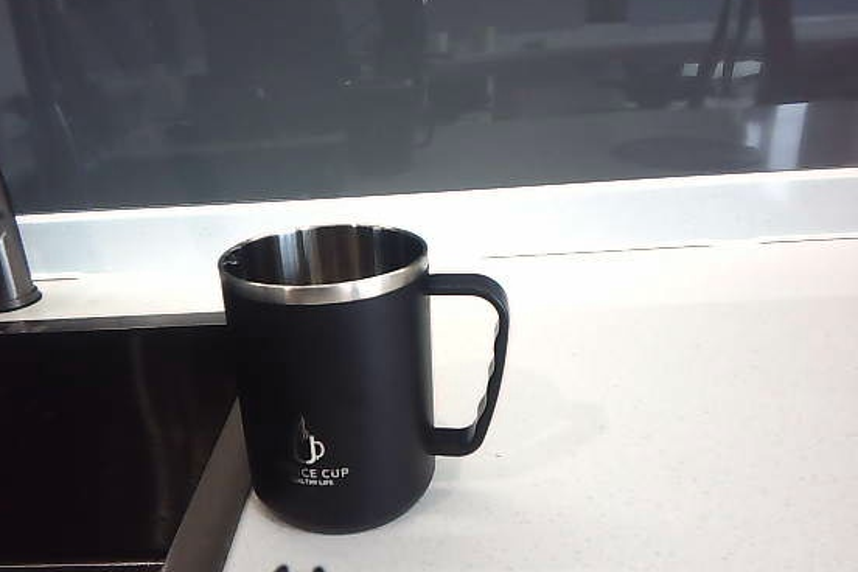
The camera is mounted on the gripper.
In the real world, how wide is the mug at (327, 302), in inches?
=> Probably around 4.3 in.
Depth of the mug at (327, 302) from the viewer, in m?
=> It's about 0.245 m away.
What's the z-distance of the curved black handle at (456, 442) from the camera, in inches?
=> Maybe 11.7 in.
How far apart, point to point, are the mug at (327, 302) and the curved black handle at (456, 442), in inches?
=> Somewhere around 3.7 in.
